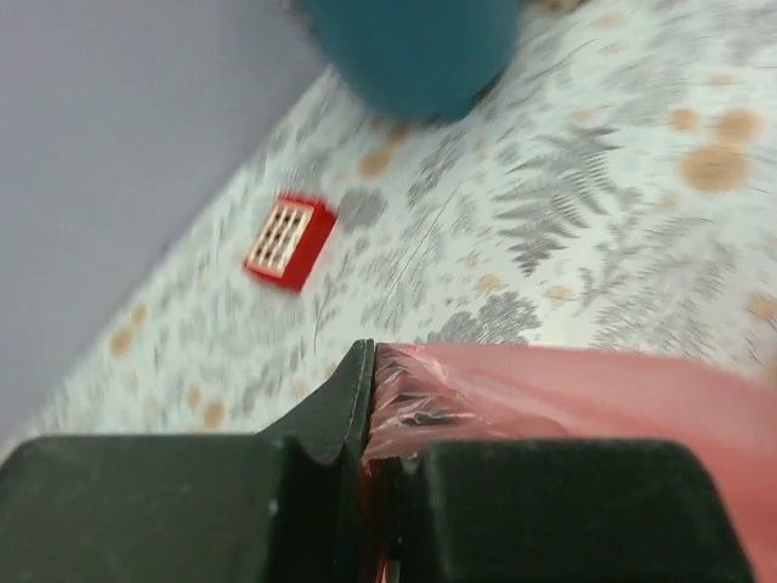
physical length of the white grid @ <273, 248> ... 3.3 in
larger camera distance the white grid @ <273, 248> or the red trash bag @ <602, 400> ... the white grid
